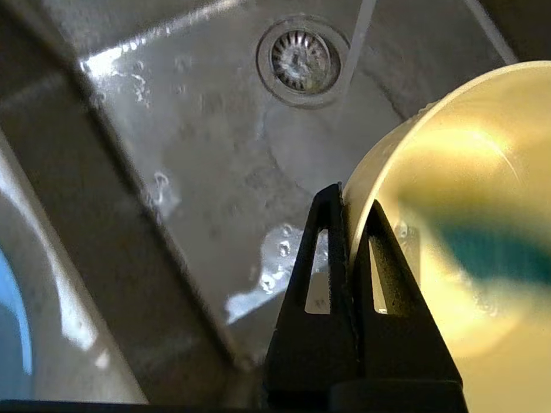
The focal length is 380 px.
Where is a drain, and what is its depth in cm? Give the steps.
Pixel: (302, 48)
Endpoints: (257, 50), (339, 70)
Apparent size = sqrt((339 - 257)^2 + (70 - 50)^2) = 84 px
Physical size ≈ 9.8 cm
Distance from the camera = focal length * physical size / apparent size = 380 * 9.8 / 84 = 44.3 cm
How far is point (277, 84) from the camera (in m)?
0.44
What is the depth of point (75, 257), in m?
0.20
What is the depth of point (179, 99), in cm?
41.9
